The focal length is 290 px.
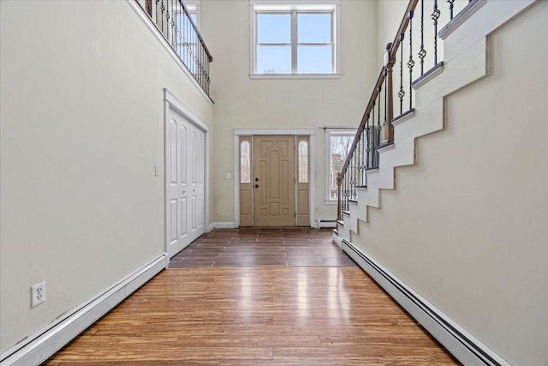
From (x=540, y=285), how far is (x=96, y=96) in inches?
107

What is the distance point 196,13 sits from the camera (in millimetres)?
6066

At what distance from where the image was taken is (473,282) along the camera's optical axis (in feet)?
5.01

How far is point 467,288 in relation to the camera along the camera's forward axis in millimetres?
1574

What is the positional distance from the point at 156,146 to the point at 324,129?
3.86 m

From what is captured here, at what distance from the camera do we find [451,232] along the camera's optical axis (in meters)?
1.73

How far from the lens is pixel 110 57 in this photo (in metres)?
2.31

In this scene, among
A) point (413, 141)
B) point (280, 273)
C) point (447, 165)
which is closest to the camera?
point (447, 165)

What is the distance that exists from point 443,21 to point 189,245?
189 inches

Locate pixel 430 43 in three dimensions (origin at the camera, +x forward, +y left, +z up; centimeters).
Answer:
(425, -228, 204)

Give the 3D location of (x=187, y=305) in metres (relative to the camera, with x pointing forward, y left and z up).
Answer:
(2.31, 0.68, -0.97)

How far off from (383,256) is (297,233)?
282cm

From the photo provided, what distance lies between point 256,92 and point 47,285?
5.23 m

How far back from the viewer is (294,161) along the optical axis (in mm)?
6238

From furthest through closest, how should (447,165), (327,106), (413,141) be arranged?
(327,106) → (413,141) → (447,165)

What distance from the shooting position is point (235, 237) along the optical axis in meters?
5.09

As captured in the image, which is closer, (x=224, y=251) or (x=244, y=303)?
(x=244, y=303)

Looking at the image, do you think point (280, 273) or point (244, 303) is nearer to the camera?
point (244, 303)

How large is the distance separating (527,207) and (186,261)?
3.34 m

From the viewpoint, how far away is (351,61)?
615 cm

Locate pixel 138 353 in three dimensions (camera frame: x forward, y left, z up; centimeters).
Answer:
(167, 78, -98)

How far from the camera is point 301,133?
6.14 m

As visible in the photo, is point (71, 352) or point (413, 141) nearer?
point (71, 352)
